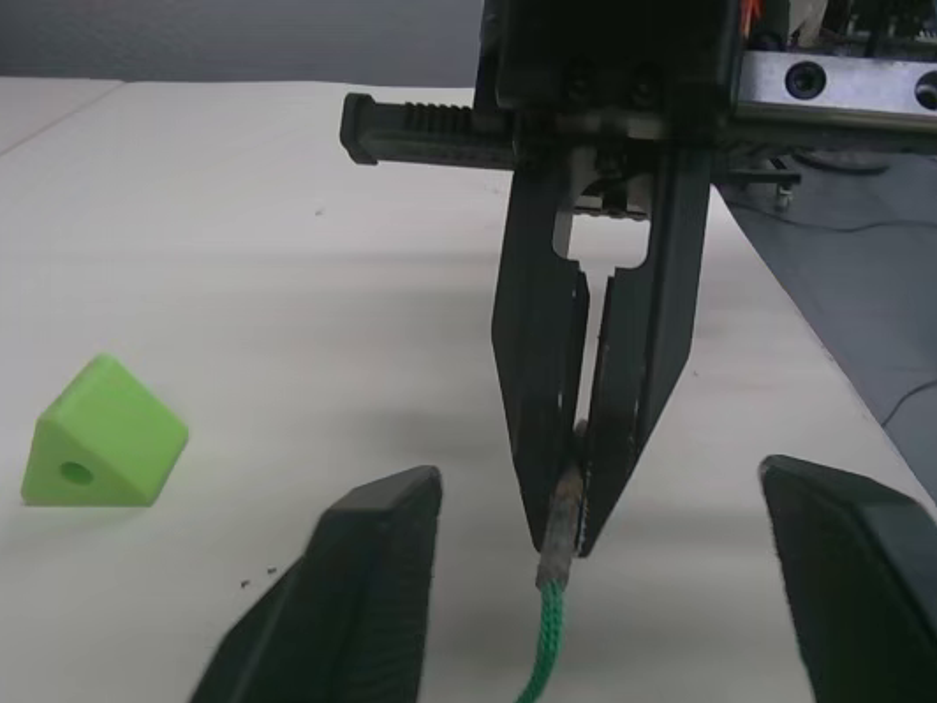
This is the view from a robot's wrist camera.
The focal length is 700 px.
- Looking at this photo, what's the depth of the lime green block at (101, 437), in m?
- 0.168 m
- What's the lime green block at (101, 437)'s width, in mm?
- 33 mm
